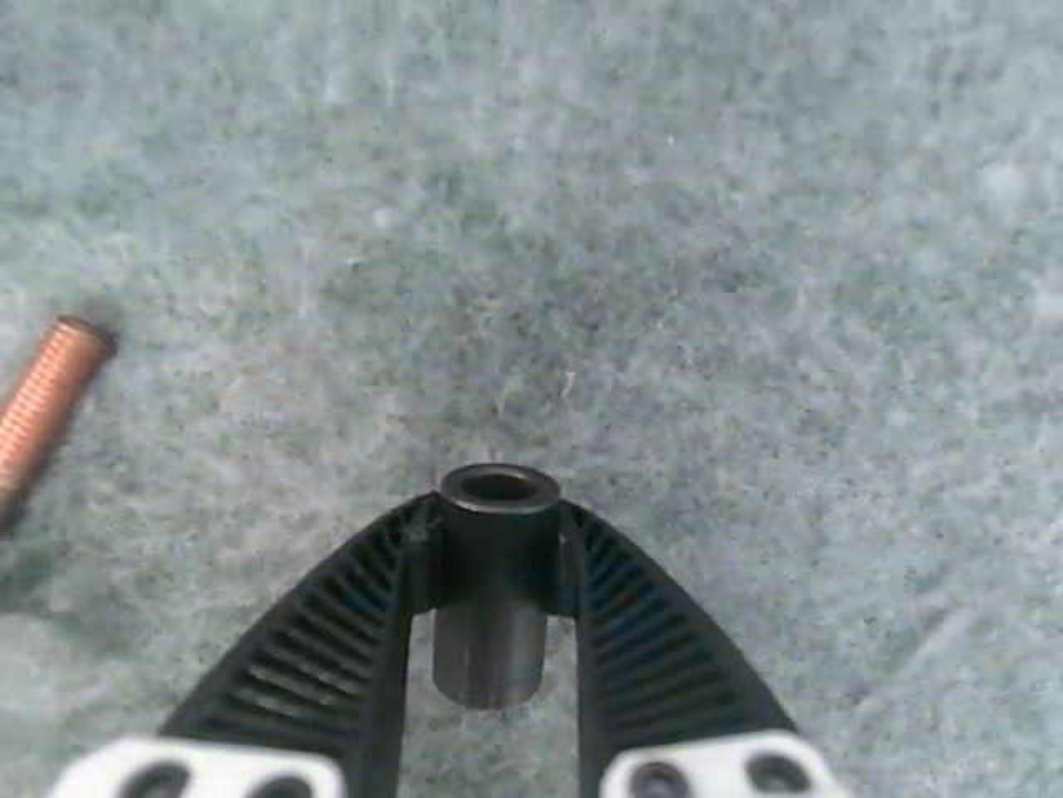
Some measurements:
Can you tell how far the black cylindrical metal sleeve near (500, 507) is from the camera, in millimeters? Approx. 112 mm
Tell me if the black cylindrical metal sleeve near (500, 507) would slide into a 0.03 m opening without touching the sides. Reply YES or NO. YES
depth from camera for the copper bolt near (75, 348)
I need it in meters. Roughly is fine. Approx. 0.13 m
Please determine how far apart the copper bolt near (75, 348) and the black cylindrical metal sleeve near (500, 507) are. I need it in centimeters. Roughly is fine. Approx. 8 cm
